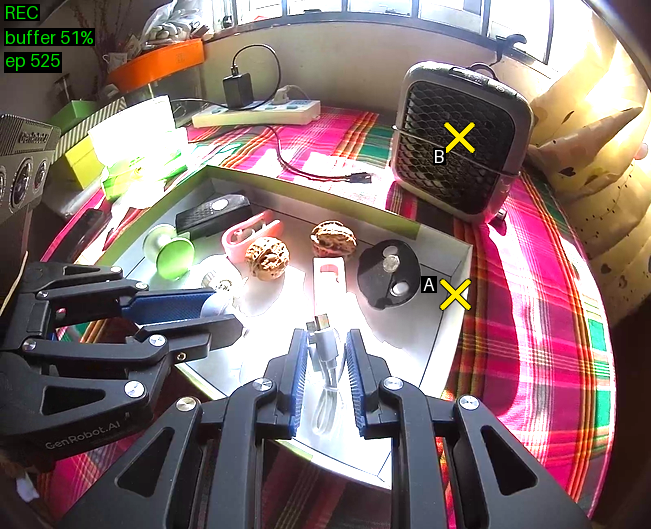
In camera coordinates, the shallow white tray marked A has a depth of 5.4 inches.
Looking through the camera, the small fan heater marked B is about 6.0 inches away.
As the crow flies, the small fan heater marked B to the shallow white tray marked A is 4.8 inches.
